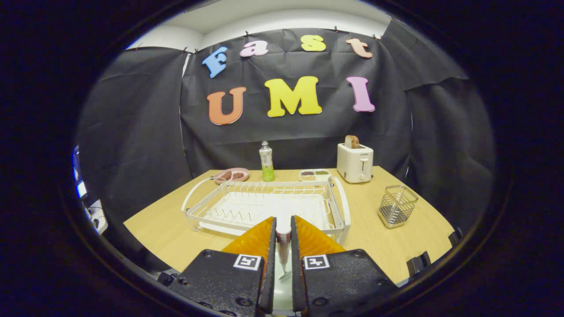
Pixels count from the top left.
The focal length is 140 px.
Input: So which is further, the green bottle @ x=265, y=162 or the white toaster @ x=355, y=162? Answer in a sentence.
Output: Between the green bottle @ x=265, y=162 and the white toaster @ x=355, y=162, the more distant from the lens is the green bottle.
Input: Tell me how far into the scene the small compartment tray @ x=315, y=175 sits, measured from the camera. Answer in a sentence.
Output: The image puts the small compartment tray @ x=315, y=175 at a depth of 71.6 cm.
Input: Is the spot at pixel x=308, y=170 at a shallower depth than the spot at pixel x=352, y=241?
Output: no
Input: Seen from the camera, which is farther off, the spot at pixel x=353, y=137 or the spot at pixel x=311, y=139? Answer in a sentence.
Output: For the spot at pixel x=353, y=137 versus the spot at pixel x=311, y=139, the deeper object is the spot at pixel x=311, y=139.
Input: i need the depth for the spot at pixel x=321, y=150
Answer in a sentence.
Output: In camera coordinates, the spot at pixel x=321, y=150 has a depth of 87.9 cm.
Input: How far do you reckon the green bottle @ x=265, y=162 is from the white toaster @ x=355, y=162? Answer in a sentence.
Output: The estimated distance from the white toaster @ x=355, y=162 to the green bottle @ x=265, y=162 is 41.0 cm.
